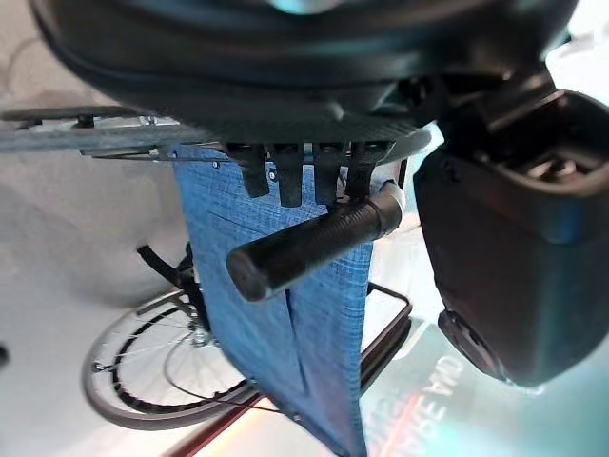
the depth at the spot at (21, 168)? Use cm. 61.5 cm.
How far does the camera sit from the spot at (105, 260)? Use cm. 78.7 cm.
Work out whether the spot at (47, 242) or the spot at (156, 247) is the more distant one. The spot at (156, 247).
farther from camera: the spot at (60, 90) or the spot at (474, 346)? The spot at (60, 90).
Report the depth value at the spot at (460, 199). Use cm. 6.5 cm.
